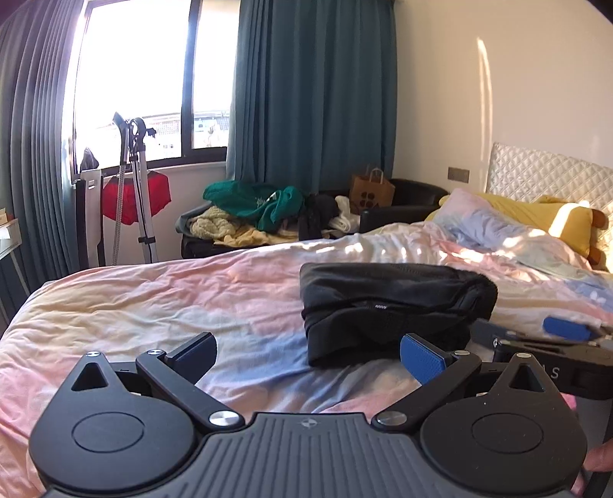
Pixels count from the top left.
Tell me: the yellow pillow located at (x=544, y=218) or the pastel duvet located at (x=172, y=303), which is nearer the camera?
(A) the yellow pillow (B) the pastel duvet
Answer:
B
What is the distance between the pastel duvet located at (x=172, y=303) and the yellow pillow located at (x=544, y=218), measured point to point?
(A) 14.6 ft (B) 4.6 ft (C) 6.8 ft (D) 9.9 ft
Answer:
B
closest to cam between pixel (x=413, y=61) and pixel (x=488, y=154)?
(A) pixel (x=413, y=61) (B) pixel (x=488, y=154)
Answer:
B
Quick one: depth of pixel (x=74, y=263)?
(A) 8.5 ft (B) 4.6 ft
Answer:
B
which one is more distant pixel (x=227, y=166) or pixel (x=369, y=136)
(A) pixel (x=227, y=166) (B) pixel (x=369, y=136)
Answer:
B
